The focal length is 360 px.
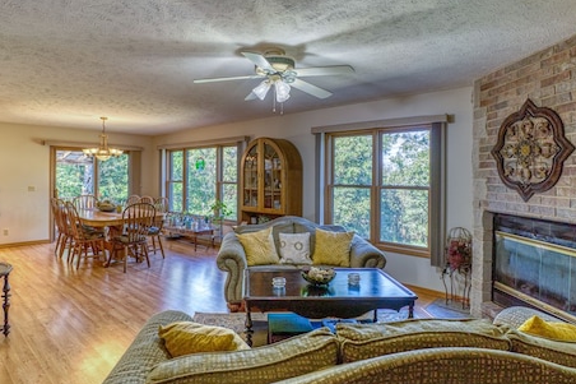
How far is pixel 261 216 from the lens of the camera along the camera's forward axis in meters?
5.95

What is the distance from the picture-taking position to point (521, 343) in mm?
1263

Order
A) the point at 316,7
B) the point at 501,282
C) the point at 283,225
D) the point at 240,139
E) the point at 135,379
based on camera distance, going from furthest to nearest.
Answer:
the point at 240,139 → the point at 283,225 → the point at 501,282 → the point at 316,7 → the point at 135,379

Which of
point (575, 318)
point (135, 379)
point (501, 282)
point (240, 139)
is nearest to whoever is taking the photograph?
point (135, 379)

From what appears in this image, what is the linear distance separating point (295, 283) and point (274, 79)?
5.52 ft

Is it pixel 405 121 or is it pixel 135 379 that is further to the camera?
pixel 405 121

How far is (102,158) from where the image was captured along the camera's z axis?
6358 mm

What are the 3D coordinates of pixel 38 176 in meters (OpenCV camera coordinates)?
(-4.92, -0.31, 6.69)

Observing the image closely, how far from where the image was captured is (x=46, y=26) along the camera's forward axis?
2217 mm

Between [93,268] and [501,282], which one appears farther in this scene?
[93,268]

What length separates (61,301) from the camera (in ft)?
12.3

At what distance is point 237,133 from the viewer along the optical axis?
6.50 meters

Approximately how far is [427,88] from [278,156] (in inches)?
89.8

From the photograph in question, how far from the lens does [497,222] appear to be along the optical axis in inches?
143

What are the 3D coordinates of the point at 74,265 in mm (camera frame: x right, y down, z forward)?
(-3263, 1121, 5245)

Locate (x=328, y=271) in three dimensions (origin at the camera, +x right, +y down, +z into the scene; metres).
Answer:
(0.32, 0.64, 2.97)

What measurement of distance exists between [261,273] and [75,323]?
1805 mm

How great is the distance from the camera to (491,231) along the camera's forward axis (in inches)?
145

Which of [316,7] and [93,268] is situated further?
[93,268]

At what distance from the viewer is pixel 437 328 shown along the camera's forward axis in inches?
51.0

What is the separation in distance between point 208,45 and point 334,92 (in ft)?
6.57

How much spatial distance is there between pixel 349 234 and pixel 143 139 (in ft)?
20.2

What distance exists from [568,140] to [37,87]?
5.01 metres
